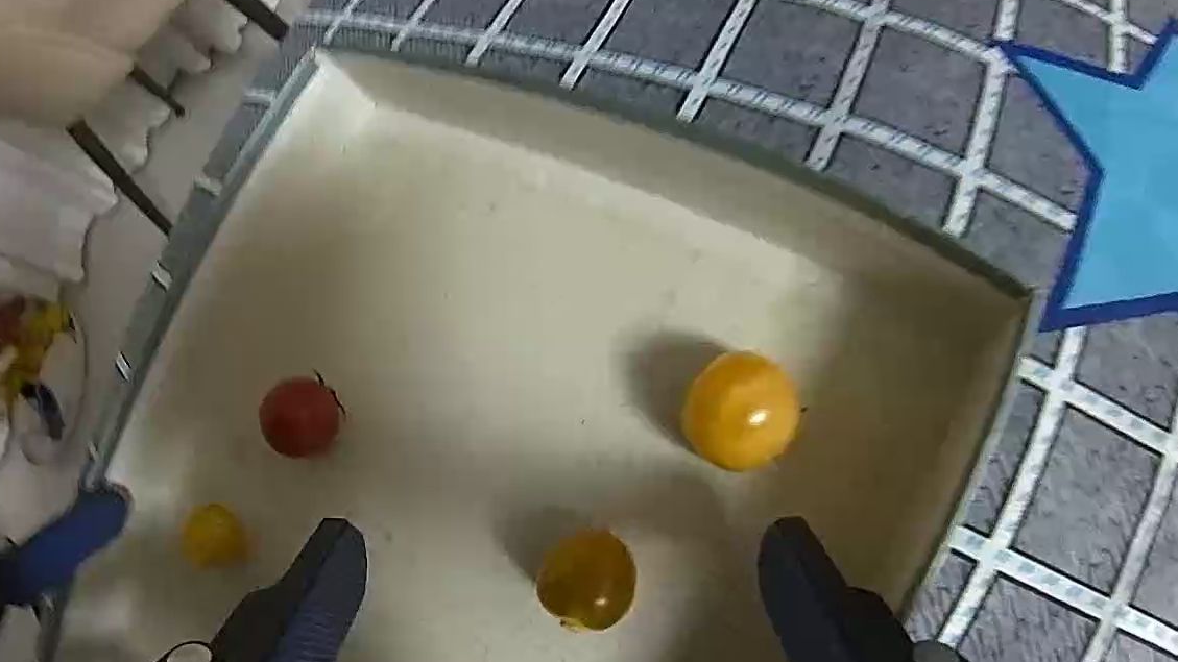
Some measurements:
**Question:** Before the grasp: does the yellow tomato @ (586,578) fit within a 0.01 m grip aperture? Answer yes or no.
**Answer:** no

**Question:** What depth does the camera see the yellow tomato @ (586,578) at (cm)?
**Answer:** 12.8

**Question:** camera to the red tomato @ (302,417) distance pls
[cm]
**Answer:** 16.3

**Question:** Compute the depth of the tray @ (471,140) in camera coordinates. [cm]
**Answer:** 18.7

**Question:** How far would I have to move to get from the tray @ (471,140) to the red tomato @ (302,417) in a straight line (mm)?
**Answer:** 96

